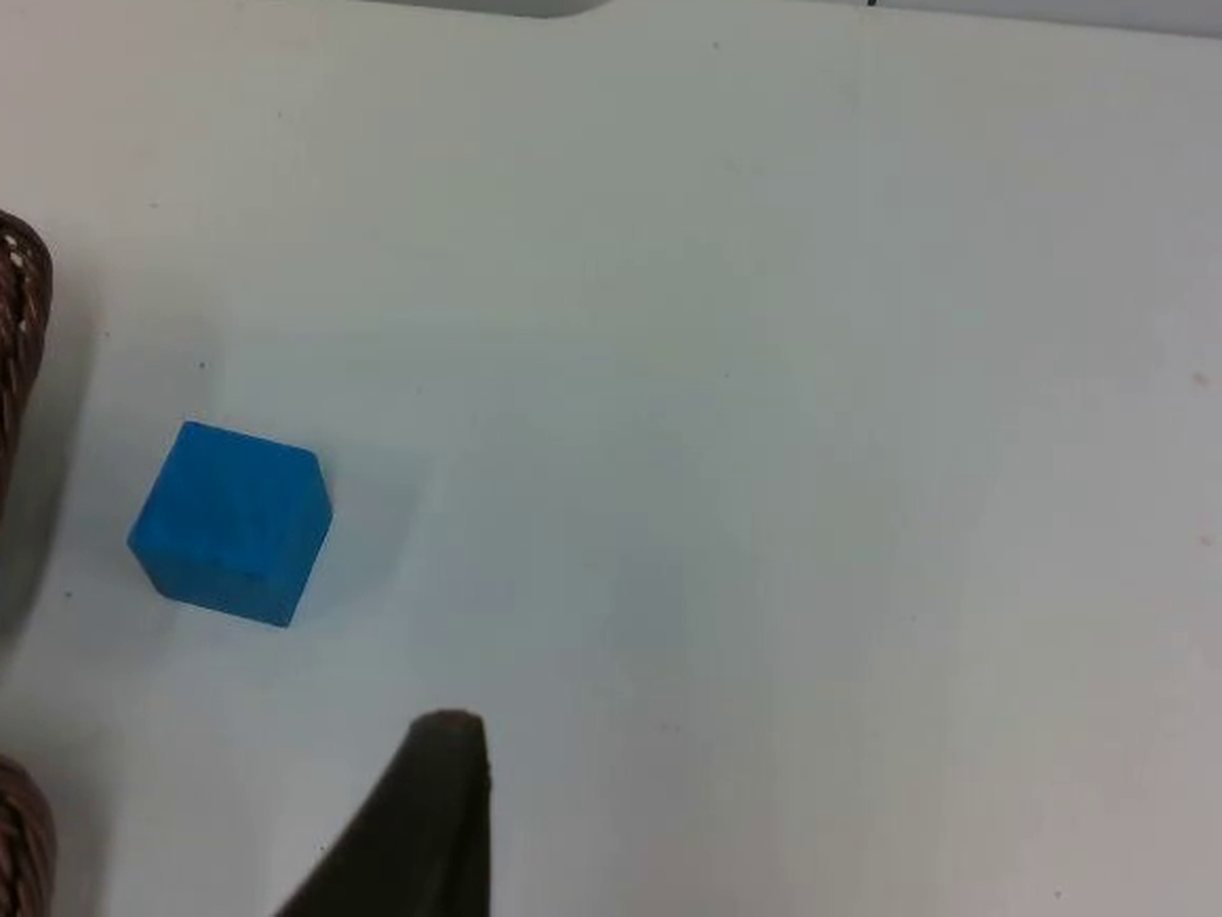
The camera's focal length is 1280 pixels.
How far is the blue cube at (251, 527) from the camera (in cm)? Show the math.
Real size ≈ 6.5 cm
Edges: (147, 500), (320, 546)
Apparent size = √((320 − 147)² + (546 − 500)²) = 179 px
Depth = focal length × real size ÷ apparent size = 1280 × 6.5 ÷ 179 = 46.5 cm
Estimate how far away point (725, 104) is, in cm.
59.9
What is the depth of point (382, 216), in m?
0.560
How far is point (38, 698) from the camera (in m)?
0.449
